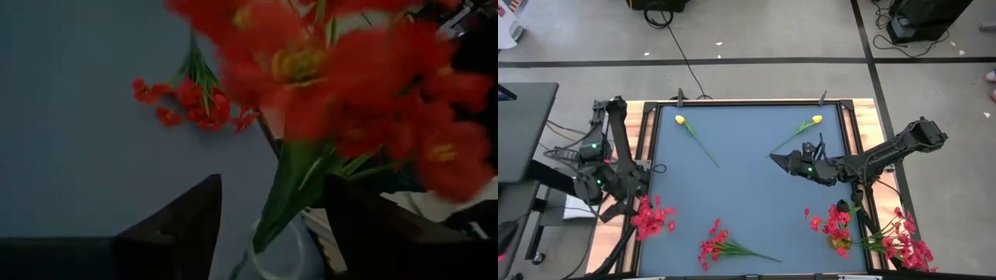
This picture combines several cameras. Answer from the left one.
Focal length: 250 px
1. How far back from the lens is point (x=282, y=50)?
Around 9.0 centimetres.
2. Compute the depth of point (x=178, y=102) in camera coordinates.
It's 37.9 centimetres away.
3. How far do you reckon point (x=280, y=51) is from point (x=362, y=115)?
Around 3.8 centimetres.
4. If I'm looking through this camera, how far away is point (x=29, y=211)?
Estimated at 24.1 centimetres.
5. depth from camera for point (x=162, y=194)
Roughly 30.9 centimetres from the viewpoint.
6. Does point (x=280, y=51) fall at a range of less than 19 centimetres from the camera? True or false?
true
